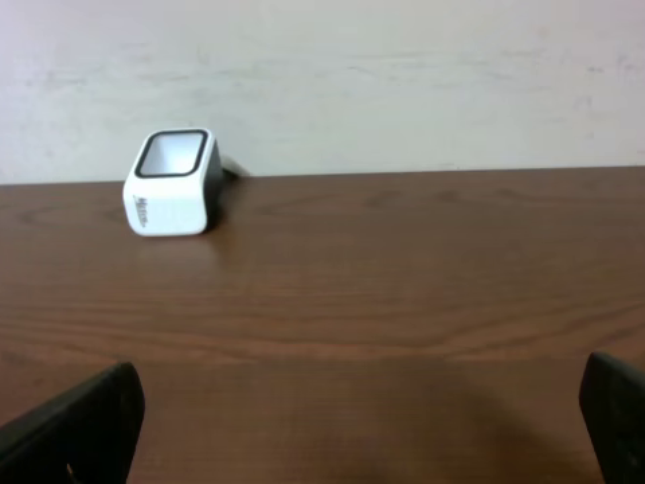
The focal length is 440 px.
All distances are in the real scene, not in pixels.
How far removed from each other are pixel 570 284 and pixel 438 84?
29.4cm

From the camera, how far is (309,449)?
264 mm

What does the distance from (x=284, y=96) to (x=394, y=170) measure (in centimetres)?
17.6

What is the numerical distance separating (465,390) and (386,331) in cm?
7.7

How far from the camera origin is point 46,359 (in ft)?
1.149

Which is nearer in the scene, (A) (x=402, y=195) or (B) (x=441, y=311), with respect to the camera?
(B) (x=441, y=311)

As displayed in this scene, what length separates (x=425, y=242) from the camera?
44.6cm

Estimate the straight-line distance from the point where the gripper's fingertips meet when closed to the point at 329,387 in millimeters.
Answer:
217

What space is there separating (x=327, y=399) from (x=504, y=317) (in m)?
0.159

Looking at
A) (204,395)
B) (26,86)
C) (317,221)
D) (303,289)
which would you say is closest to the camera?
(204,395)

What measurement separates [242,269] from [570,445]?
30.6cm

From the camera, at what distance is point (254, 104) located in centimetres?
56.6

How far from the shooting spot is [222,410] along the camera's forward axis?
0.294 metres

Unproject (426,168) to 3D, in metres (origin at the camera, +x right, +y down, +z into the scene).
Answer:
(0.145, -0.101, 0.594)

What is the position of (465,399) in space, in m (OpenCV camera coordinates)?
(0.095, 0.104, 0.282)

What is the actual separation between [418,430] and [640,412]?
212mm

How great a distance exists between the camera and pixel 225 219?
0.524m

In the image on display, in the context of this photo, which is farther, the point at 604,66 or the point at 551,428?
the point at 604,66

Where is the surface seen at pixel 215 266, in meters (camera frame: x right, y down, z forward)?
(-0.104, 0.024, 0.439)

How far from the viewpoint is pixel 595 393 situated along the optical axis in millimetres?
87

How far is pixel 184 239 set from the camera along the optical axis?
0.491 metres

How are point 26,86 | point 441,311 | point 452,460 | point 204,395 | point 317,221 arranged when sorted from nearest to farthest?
point 452,460
point 204,395
point 441,311
point 317,221
point 26,86

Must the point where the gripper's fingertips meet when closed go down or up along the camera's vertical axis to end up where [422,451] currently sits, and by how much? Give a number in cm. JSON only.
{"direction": "down", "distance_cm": 9.0}

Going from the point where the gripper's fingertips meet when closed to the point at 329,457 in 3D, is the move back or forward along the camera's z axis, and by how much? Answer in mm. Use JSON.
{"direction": "forward", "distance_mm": 163}

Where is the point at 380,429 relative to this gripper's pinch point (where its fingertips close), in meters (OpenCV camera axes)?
(0.030, 0.083, 0.175)

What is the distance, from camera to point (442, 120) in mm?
556

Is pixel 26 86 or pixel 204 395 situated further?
pixel 26 86
